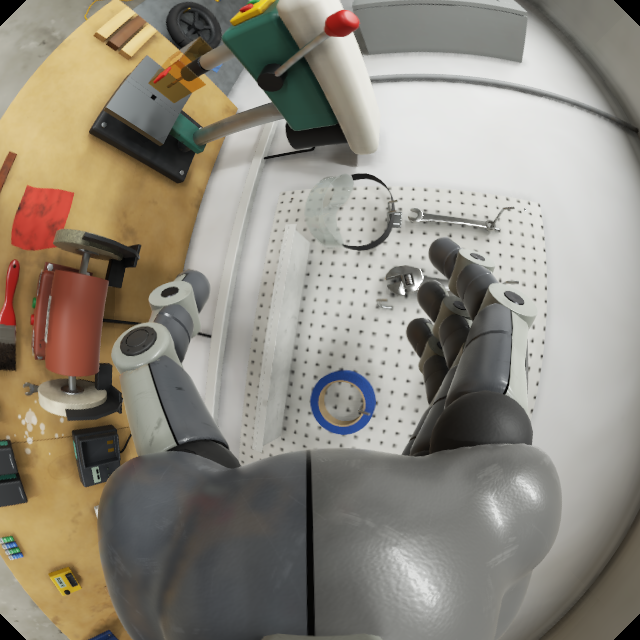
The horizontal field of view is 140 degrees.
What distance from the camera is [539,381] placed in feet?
1.204

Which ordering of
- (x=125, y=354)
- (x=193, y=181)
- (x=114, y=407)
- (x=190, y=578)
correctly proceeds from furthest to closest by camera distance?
(x=193, y=181) → (x=114, y=407) → (x=125, y=354) → (x=190, y=578)

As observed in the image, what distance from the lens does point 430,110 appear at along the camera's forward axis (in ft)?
1.600

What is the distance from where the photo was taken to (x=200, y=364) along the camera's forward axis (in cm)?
65.6

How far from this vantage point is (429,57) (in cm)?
49.3

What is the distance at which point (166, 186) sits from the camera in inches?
23.18

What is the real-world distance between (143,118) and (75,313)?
44.0 centimetres

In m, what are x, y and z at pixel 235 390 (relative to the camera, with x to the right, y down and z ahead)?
(-0.208, 0.173, 0.605)

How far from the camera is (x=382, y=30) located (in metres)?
0.449

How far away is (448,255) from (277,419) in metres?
0.469

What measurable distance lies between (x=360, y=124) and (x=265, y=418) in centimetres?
56.7

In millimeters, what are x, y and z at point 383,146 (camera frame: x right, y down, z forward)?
(154, -422, 527)

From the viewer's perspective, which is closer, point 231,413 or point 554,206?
point 554,206

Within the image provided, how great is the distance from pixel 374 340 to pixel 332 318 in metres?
0.093

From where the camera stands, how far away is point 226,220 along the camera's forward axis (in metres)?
0.675

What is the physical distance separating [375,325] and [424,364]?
328 millimetres

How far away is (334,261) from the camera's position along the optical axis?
51.8 centimetres

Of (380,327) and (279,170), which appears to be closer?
(380,327)

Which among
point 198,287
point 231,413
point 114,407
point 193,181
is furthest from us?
point 193,181

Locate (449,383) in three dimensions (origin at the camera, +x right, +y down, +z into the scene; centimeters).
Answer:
(5.1, 2.5, 9.3)

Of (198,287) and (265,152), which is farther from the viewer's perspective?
(265,152)

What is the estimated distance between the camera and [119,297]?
20.66 inches

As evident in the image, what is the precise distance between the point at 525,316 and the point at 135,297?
2.467 feet
